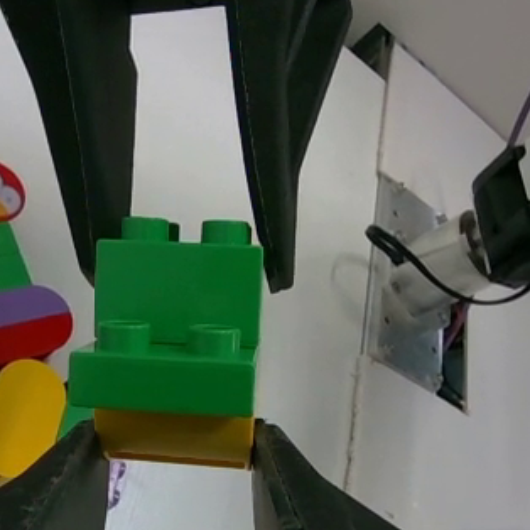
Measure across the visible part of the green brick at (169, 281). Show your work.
Physical size ≈ 3.1 cm
Edge pixels: (97, 278), (262, 285)
Size in pixels = sqrt((262 - 97)^2 + (285 - 278)^2) = 165 px
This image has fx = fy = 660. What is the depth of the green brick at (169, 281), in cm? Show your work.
Distance from the camera = focal length * physical size / size in pixels = 660 * 3.1 / 165 = 12.4 cm
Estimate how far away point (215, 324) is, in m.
0.12
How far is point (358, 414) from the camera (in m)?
0.51
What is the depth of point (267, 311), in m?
0.50
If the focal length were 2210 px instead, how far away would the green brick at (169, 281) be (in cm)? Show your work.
Distance from the camera = focal length * physical size / size in pixels = 2210 * 3.1 / 165 = 41.5 cm
